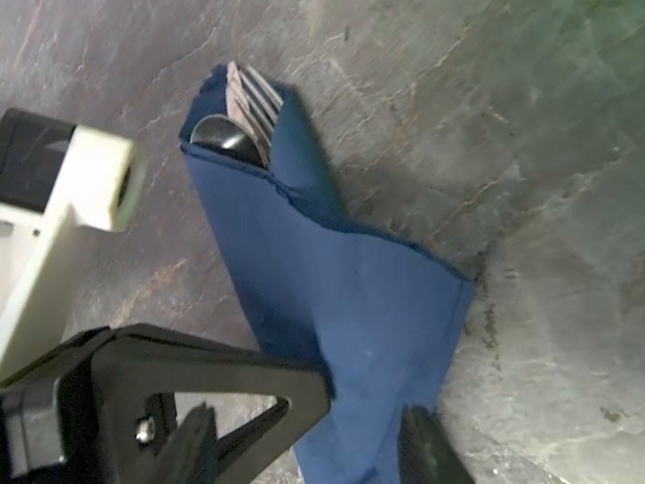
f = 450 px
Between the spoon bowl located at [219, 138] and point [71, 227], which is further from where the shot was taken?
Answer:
the spoon bowl located at [219, 138]
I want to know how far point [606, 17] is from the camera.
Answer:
approximately 12.4cm
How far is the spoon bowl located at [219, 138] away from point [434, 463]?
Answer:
approximately 15.8cm
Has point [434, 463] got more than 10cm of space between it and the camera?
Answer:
no
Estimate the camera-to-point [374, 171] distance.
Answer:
approximately 17.4cm
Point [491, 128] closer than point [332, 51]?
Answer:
yes
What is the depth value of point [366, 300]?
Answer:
approximately 16.6cm
